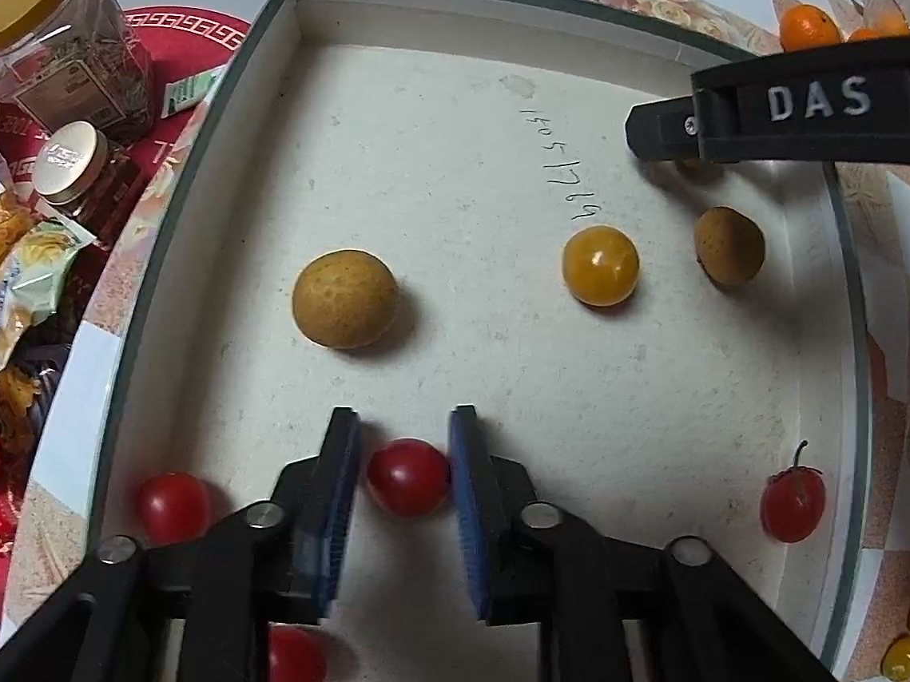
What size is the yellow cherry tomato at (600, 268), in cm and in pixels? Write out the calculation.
Physical size ≈ 2.2 cm
Endpoints: (600, 225), (600, 307)
Size in pixels = 307 - 225 = 82 px
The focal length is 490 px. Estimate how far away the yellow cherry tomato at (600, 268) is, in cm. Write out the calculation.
Distance = focal length × physical size / size in pixels = 490 × 2.2 / 82 = 13.1 cm
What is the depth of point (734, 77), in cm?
6.7
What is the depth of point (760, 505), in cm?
11.7
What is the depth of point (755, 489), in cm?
11.9
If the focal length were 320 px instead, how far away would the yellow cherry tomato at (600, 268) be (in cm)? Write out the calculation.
Distance = focal length × physical size / size in pixels = 320 × 2.2 / 82 = 8.6 cm
